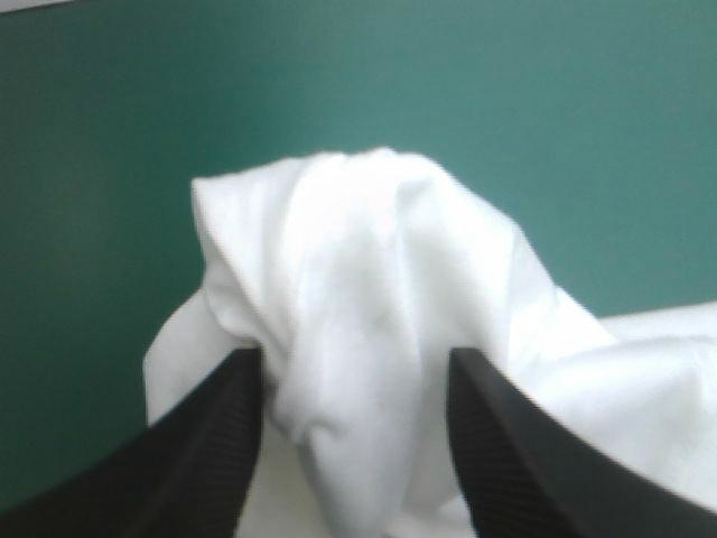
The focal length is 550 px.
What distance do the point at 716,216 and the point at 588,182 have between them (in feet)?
0.143

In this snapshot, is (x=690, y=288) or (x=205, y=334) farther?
(x=690, y=288)

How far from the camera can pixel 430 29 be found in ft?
0.681

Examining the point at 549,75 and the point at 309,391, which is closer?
the point at 309,391

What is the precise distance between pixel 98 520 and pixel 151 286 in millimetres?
145

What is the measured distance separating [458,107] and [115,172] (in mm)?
128

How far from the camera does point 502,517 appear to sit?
8.5cm

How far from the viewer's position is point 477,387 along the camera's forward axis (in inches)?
3.84

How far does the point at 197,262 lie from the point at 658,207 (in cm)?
16.3

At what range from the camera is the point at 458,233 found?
0.123 meters

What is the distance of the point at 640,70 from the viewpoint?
0.201 metres

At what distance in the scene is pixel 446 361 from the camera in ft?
0.418

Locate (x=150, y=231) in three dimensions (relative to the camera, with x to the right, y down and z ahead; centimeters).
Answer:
(-7.4, -0.4, 20.2)

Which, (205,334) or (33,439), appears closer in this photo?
(205,334)

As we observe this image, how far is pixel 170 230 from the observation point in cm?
20.2

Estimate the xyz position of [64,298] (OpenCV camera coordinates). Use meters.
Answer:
(-0.102, 0.020, 0.196)

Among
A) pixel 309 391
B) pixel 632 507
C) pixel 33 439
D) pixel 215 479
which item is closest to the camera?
pixel 632 507

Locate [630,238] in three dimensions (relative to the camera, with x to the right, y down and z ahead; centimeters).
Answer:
(9.6, -0.1, 19.4)

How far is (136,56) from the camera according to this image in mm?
209

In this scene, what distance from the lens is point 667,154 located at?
0.196m

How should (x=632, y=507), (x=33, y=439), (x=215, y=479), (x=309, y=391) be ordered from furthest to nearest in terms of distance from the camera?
(x=33, y=439) → (x=309, y=391) → (x=215, y=479) → (x=632, y=507)

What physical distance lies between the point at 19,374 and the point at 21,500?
0.040 m

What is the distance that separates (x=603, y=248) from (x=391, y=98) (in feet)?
0.302
